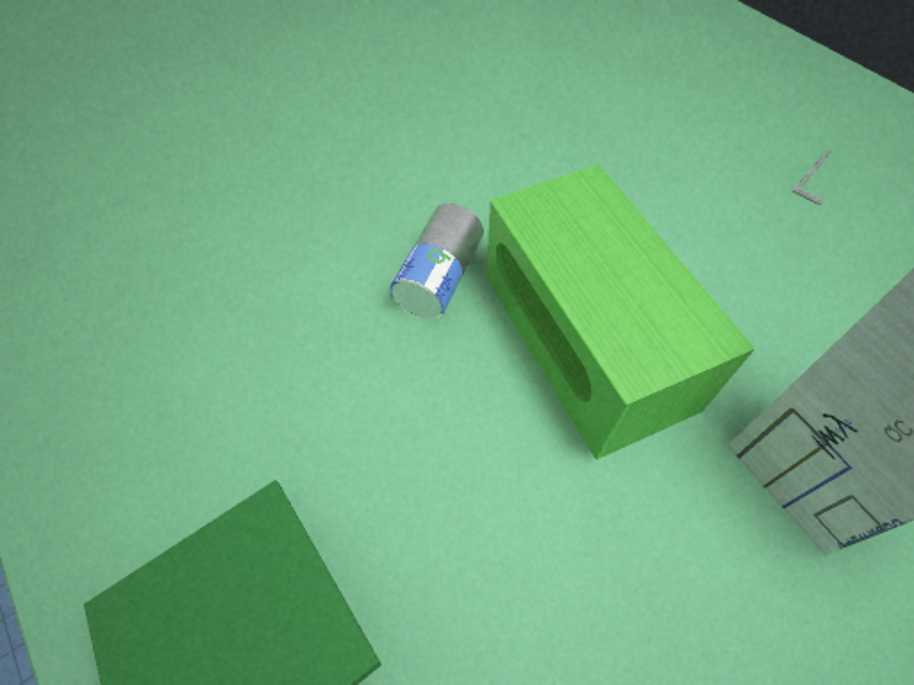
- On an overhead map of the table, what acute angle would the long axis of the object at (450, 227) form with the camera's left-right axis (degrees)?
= 68
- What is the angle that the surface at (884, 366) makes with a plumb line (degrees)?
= 0
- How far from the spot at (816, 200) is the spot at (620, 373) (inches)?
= 9
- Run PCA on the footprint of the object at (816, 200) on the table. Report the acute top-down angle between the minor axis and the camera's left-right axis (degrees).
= 43
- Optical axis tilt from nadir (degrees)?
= 32
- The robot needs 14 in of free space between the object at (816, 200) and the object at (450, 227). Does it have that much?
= no
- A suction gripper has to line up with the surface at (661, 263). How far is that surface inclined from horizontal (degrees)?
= 0
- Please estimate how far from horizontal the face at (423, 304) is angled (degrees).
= 90
